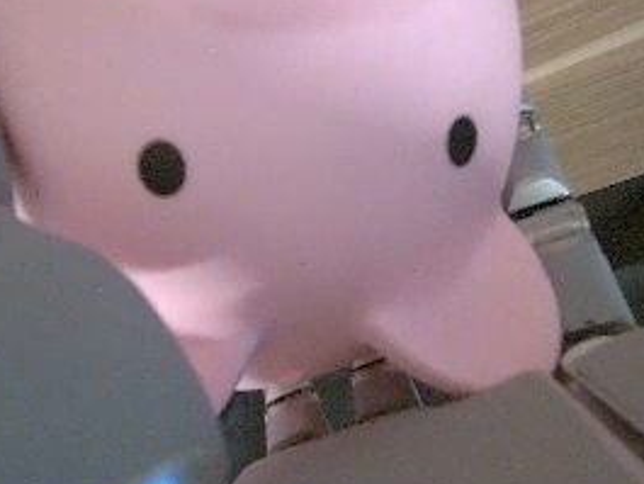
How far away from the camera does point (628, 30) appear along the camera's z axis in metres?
0.163

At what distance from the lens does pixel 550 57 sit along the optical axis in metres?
0.166

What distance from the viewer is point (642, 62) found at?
17.7 cm

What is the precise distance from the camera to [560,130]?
19.8cm
